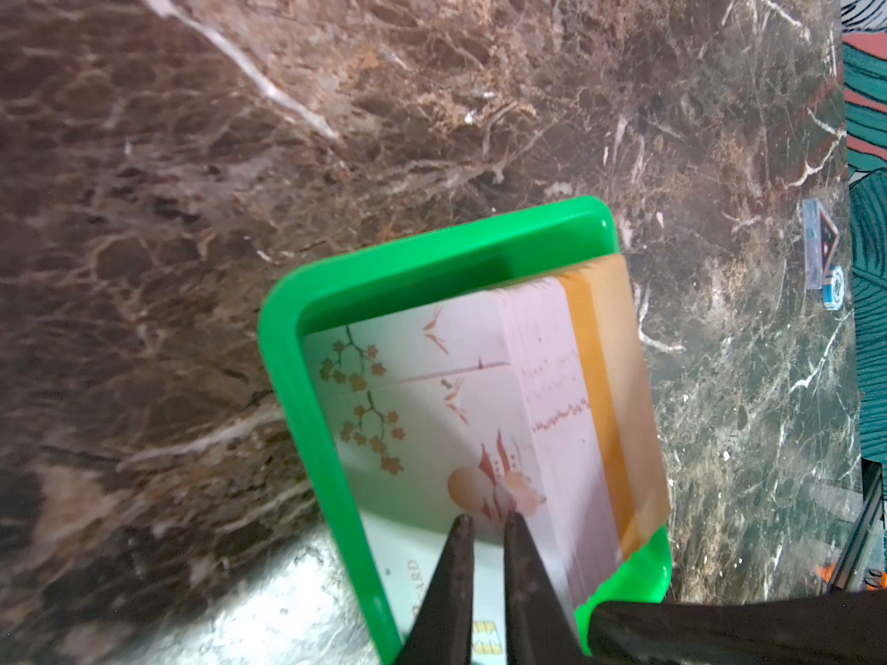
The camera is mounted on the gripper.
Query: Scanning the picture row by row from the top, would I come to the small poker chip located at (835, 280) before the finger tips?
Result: yes
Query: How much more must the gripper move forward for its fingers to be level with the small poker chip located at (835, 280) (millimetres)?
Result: around 261 mm
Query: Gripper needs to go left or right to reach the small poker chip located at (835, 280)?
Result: right
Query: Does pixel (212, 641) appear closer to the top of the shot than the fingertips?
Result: no
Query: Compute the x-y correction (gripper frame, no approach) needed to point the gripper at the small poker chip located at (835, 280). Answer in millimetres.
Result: 331 mm right / 37 mm down
